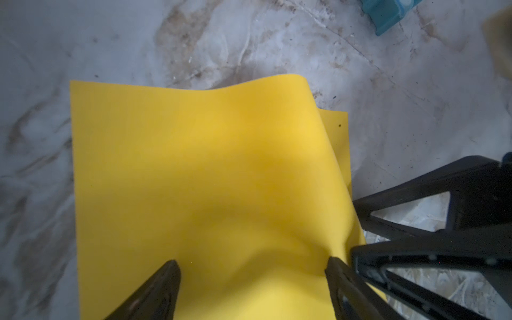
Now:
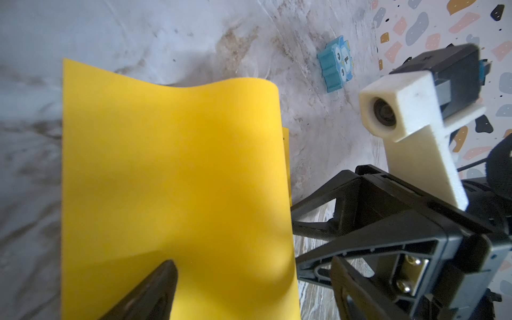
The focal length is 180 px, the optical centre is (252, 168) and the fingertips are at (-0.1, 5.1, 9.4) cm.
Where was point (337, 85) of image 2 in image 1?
[393, 17]
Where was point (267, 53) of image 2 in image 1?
[243, 17]
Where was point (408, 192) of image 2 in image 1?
out of view
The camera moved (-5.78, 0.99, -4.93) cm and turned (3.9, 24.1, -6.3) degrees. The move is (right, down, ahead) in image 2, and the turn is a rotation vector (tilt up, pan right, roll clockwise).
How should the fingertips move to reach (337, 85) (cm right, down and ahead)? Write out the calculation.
Same point in image 1: (393, 17)
Lens distortion: small
With the camera's turn undone = (393, 17) rotated by (-3.9, -24.1, 6.3) degrees = (304, 72)
Shift in x = 304 - 337 = -33 px
Pixels from centre = 304 - 252 = 52 px
Depth = (focal length * move right - pixels from centre * move ahead) / shift = (180 * (-5.78) - 52 * (-4.93)) / (-33) = (-1040.4 - (-256.36)) / (-33) = -784.04 / (-33) = 23.8 cm
Right of the camera ~ 11.3 cm
Down from the camera ~ -10.2 cm
From the fingertips = (right, down, depth) - fingertips = (11.3, -10.2, 23.8) - (-0.1, 5.1, 9.4) = (11.4, -15.3, 14.4) cm
Between the fingers? no
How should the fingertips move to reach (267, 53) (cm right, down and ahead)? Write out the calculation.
Same point in image 1: (243, 17)
Lens distortion: small
With the camera's turn undone = (243, 17) rotated by (-3.9, -24.1, 6.3) degrees = (181, 20)
Shift in x = 181 - 267 = -86 px
Pixels from centre = 181 - 252 = -71 px
Depth = (focal length * move right - pixels from centre * move ahead) / shift = (180 * (-5.78) - (-71) * (-4.93)) / (-86) = (-1040.4 - 350.03) / (-86) = -1390.43 / (-86) = 16.2 cm
Right of the camera ~ 1.4 cm
Down from the camera ~ -9.6 cm
From the fingertips = (right, down, depth) - fingertips = (1.4, -9.6, 16.2) - (-0.1, 5.1, 9.4) = (1.5, -14.7, 6.8) cm
Between the fingers? no
